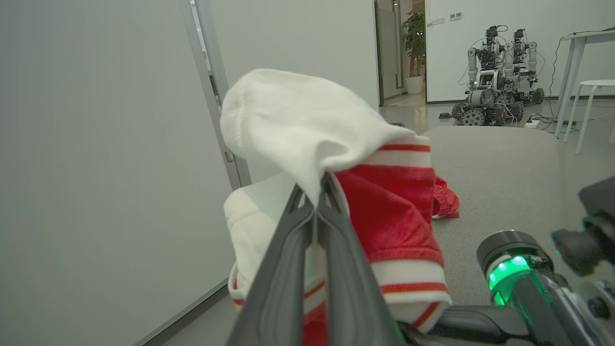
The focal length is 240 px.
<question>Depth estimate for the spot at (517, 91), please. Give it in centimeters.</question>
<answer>270.8 centimeters</answer>
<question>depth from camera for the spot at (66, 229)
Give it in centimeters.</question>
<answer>50.2 centimeters</answer>
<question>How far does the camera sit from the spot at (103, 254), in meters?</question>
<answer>0.559 meters</answer>
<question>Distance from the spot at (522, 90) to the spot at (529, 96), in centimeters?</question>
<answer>11.5 centimeters</answer>
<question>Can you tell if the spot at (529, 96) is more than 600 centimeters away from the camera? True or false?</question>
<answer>false</answer>
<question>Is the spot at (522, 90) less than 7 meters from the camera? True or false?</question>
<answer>true</answer>
